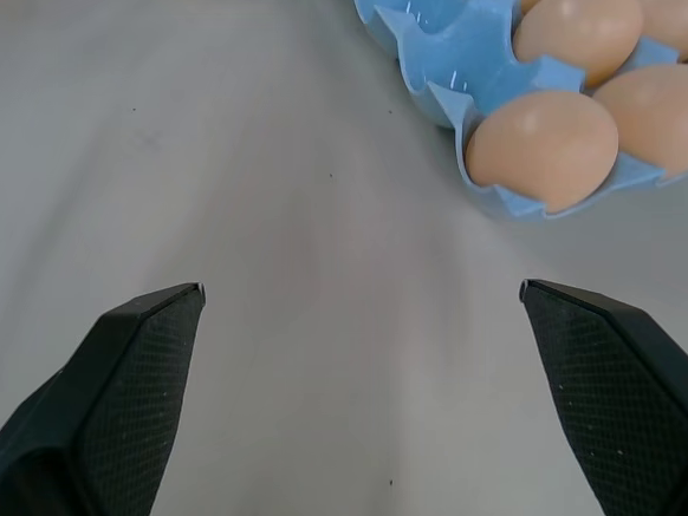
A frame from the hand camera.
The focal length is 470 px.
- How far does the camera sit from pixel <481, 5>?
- I'd say 0.187 meters.
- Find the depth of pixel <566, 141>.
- 0.139 meters or so.
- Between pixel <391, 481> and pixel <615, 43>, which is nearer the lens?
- Should be pixel <391, 481>.
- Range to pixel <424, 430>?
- Maybe 0.136 meters.
